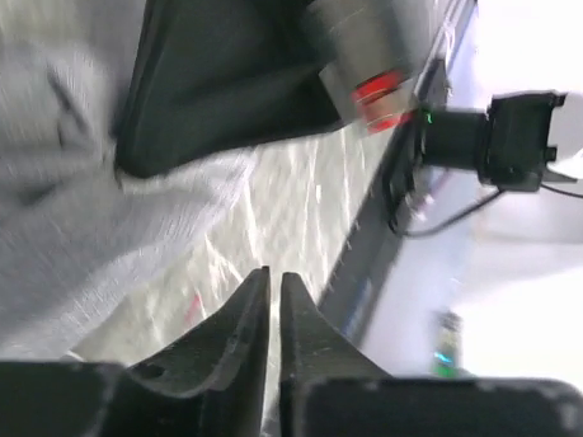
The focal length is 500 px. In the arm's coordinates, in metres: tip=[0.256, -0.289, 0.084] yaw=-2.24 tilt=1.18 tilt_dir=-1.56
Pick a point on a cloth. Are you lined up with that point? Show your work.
Cloth: pixel (20, 238)
Spot straight below the gripper: (137, 252)
Offset right in the image ≈ -0.037 m
Offset up in the image ≈ 0.013 m
Image right, in the arm's axes = (cos(yaw), sin(yaw)) = (cos(-2.24), sin(-2.24)) = (-0.620, -0.784)
Image up, in the arm's axes = (-sin(yaw), cos(yaw)) = (0.784, -0.620)
Move = offset right * image right + offset up * image up = -0.037 * (-0.620, -0.784) + 0.013 * (0.784, -0.620) = (0.033, 0.021) m
New position = tip + move = (0.256, -0.289) + (0.033, 0.021) = (0.289, -0.268) m
Length of the move = sqrt(0.033^2 + 0.021^2) = 0.039 m
Lined up (within 0.02 m)? 0.039 >= 0.02, so no
